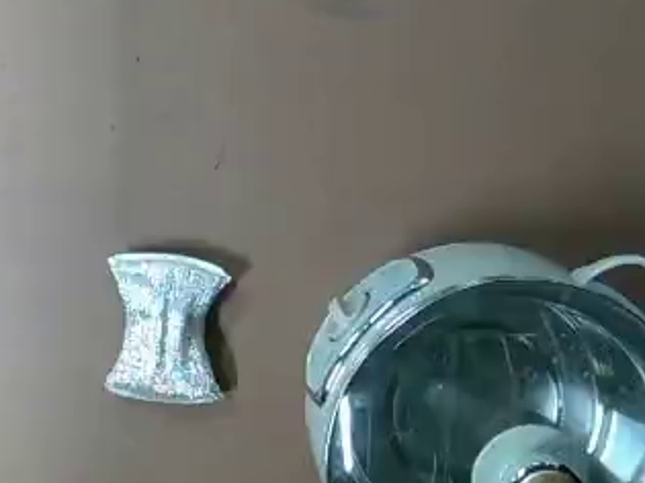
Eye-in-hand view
How far from the camera would you say pixel (x=29, y=95) is?
A. 58.4 cm
B. 32.4 cm
A
Can you see whether pixel (x=234, y=408) or pixel (x=512, y=293) is farther from the camera?
A. pixel (x=512, y=293)
B. pixel (x=234, y=408)
B
At what distance from the camera does pixel (x=582, y=76) appear?
A. 13.9 cm
B. 61.3 cm
C. 29.2 cm
D. 128.8 cm
B
Estimate the camera's range to pixel (x=629, y=103).
A. 42.0 cm
B. 134.1 cm
C. 61.9 cm
D. 91.1 cm
C
Looking at this photo, what's the depth of pixel (x=494, y=187)?
A. 98.9 cm
B. 38.9 cm
C. 62.0 cm
D. 157.8 cm
C
What depth would a depth sensor at the camera report for pixel (x=170, y=193)?
A. 28.4 cm
B. 270.6 cm
C. 60.2 cm
D. 127.7 cm
C
